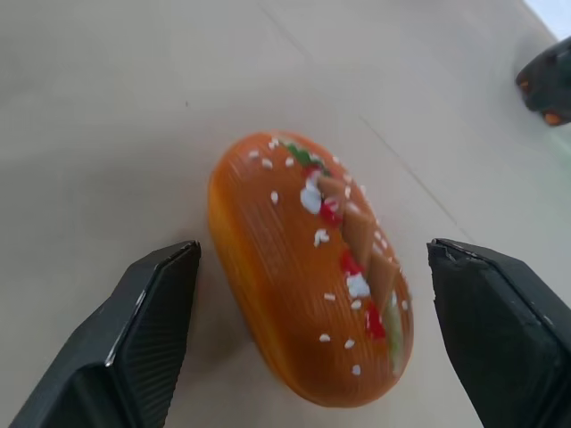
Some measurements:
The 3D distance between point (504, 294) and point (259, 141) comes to 2.7 in.
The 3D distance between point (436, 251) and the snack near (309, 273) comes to 1.6 in.
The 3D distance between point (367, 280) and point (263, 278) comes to 1.0 in.
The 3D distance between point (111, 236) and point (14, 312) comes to 1.1 in.
